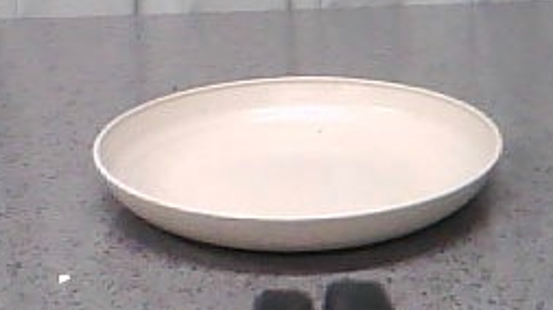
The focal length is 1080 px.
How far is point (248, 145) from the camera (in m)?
0.572
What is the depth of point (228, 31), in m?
0.853
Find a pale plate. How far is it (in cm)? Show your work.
Pixel: (291, 164)
Endpoints: (97, 163), (492, 163)
Size in pixels = 492 - 97 = 395 px
True size: about 18.7 cm
Depth = focal length * true size / size in pixels = 1080 * 18.7 / 395 = 51.1 cm
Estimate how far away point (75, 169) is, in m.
0.570
